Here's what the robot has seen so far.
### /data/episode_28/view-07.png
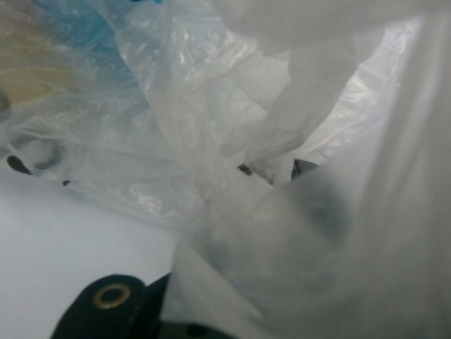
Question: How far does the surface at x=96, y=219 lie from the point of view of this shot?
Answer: 124 millimetres

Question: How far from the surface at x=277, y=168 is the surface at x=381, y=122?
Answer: 62 millimetres

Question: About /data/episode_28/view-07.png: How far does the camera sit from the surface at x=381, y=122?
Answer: 143 millimetres

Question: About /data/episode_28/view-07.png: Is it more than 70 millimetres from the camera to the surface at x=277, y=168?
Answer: yep

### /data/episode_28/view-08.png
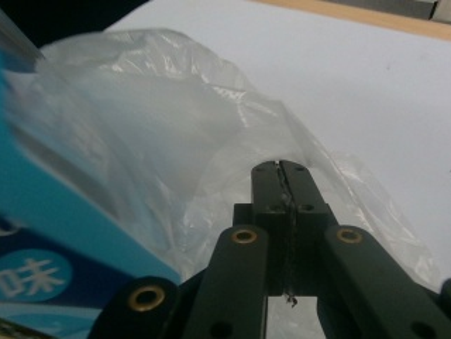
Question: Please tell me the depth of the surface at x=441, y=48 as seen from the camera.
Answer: 237 millimetres

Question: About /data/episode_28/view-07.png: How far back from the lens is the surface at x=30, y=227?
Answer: 127 millimetres

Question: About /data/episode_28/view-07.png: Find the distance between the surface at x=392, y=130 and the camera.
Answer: 140 millimetres

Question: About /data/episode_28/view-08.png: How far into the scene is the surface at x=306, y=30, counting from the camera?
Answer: 285 millimetres

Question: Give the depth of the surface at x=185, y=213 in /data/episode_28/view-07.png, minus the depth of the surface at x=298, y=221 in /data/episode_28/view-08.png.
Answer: 32 millimetres

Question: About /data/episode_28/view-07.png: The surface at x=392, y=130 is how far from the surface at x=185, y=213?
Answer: 105 millimetres

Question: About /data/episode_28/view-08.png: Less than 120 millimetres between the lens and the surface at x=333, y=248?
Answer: yep

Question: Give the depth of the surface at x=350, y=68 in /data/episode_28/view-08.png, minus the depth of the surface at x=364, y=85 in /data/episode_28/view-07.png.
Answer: 86 millimetres

